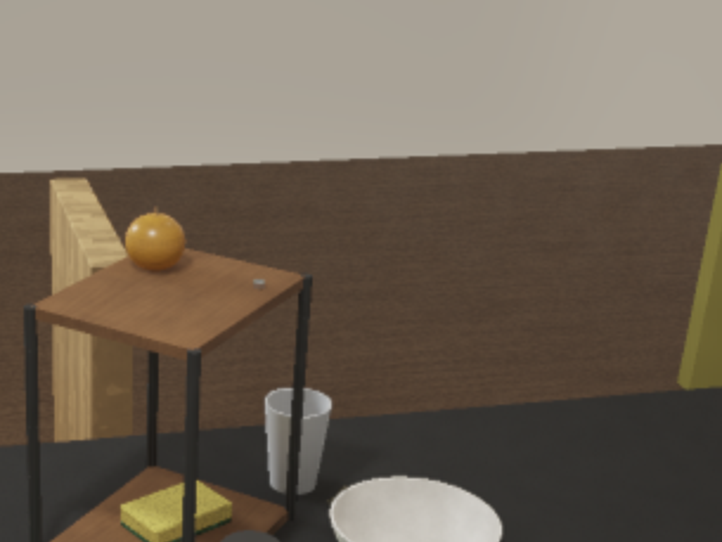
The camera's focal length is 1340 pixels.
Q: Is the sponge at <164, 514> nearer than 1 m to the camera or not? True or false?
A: False.
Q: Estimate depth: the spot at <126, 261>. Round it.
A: 1.5 m.
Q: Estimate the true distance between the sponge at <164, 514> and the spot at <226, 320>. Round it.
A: 0.3 m.
